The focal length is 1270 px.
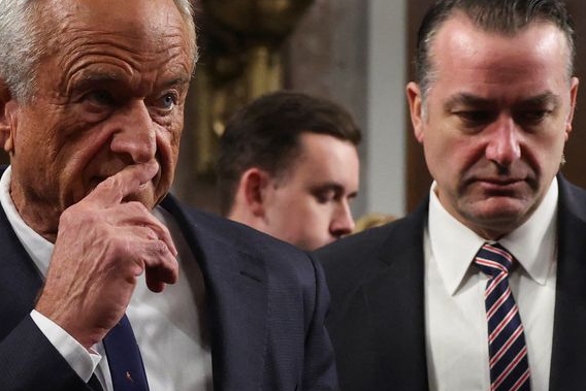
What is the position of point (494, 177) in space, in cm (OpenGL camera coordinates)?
(42, 4, -265)

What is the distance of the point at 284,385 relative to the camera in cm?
201

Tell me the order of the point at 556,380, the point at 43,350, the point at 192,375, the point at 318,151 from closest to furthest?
the point at 43,350, the point at 192,375, the point at 556,380, the point at 318,151

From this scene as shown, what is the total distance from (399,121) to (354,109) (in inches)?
9.1

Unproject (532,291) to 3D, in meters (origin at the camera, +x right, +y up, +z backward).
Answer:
(0.51, -0.20, -2.73)

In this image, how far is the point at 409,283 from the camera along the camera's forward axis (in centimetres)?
278

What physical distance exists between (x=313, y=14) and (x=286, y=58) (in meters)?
0.26

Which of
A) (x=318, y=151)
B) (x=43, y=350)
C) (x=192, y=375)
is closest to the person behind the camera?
(x=43, y=350)

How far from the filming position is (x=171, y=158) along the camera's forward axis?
6.20 feet

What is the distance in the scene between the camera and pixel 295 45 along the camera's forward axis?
629 centimetres

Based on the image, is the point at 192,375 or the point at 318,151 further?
the point at 318,151

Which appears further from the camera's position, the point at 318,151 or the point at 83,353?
the point at 318,151

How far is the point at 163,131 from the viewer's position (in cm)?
187

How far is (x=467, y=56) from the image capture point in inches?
106

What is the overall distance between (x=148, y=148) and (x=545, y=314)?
1190 millimetres

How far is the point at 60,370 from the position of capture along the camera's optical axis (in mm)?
1642

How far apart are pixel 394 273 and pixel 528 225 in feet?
1.02

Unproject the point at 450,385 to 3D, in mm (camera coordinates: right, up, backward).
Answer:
(325, -393, -2646)

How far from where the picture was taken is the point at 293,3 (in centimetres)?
609

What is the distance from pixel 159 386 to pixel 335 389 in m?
0.33

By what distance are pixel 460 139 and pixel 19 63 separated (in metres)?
1.12

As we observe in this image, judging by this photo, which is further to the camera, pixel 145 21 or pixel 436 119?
pixel 436 119

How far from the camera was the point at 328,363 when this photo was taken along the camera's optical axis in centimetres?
214
